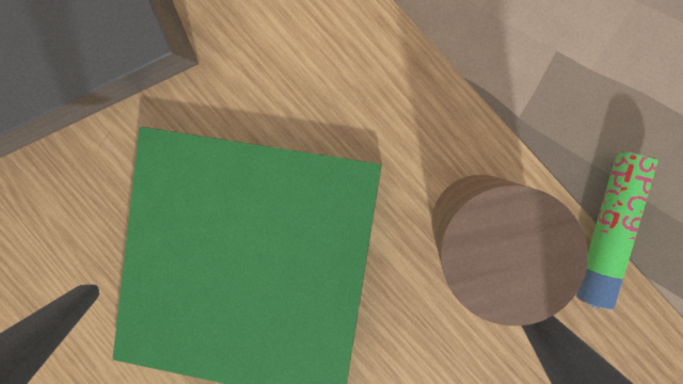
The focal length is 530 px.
Nearer to camera: pixel x=122, y=162, or the cylinder near x=508, y=250? the cylinder near x=508, y=250
Nearer to camera: pixel x=208, y=338, or the battery near x=616, y=228? the battery near x=616, y=228
Guess how far pixel x=111, y=150 is from the lens. (in m) 0.177 metres
Can you tell how far the tile near x=243, y=260 is from the camera, in m? 0.167 metres
Depth to the block near x=81, y=60, please. (in m) 0.154 metres
